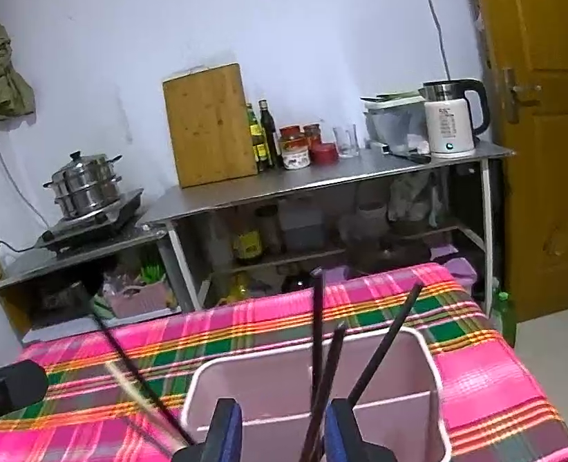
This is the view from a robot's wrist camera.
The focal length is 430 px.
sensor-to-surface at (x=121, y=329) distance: 2 ft
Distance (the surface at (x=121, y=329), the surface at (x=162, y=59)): 4 ft
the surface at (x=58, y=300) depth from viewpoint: 5 ft
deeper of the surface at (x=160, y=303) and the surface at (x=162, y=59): The surface at (x=162, y=59)
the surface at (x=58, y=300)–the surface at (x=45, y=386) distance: 5 ft
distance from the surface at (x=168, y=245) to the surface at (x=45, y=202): 3 ft
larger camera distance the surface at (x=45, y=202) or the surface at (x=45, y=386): The surface at (x=45, y=202)
